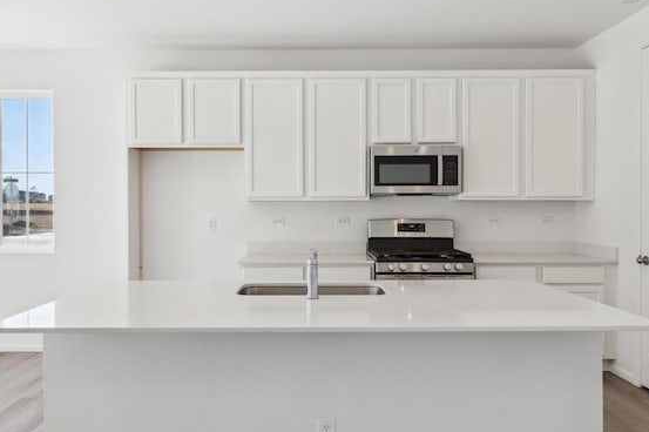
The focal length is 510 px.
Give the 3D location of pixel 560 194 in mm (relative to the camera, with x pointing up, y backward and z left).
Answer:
(171, -4047, -1860)

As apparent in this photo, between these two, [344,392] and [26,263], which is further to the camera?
[26,263]

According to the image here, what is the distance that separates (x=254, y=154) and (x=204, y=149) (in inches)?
21.6

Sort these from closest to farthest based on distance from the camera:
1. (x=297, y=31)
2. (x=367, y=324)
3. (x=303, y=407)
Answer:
(x=367, y=324) → (x=303, y=407) → (x=297, y=31)

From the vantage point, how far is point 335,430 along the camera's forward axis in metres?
2.09

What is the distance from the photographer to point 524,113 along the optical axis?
403cm

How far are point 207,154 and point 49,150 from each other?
1.38 metres

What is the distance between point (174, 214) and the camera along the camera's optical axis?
4.36 m

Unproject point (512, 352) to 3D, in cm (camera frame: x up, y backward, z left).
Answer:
(-56, -211, -77)

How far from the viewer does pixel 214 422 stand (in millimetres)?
2083

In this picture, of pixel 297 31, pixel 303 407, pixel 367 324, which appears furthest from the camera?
pixel 297 31

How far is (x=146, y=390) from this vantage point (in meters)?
2.07

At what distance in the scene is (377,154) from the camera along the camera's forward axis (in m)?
3.99

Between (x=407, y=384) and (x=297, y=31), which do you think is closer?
(x=407, y=384)

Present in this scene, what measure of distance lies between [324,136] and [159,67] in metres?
1.56

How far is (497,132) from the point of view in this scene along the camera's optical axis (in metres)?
4.02

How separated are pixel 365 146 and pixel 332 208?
0.65 m

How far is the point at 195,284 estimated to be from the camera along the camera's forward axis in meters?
2.64

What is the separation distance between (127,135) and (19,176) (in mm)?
1192

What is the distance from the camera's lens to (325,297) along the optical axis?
7.53 ft

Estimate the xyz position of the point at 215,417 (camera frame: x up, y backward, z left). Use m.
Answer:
(-0.83, -2.08, 0.45)

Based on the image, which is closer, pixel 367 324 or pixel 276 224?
pixel 367 324

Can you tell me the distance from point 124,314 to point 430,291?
1380mm
